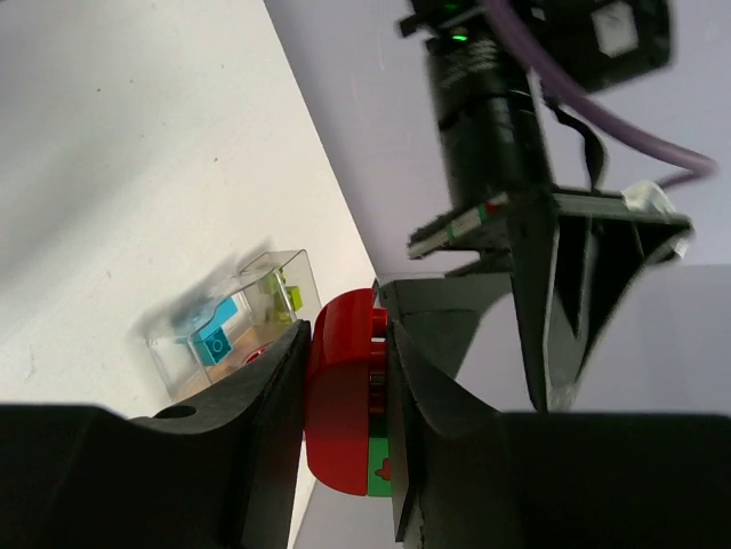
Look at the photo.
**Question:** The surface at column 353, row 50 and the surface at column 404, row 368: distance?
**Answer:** 70.6 cm.

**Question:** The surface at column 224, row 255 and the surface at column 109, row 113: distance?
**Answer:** 19.8 cm.

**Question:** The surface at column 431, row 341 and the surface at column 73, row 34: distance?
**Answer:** 40.1 cm.

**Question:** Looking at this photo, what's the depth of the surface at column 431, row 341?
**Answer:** 25.5 cm.

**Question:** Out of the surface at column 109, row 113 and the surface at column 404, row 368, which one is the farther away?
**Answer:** The surface at column 109, row 113.

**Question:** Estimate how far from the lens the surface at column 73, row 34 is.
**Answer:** 38.2 cm.

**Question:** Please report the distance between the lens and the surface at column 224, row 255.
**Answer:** 55.1 cm.

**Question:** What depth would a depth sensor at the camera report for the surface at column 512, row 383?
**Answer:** 76.2 cm.

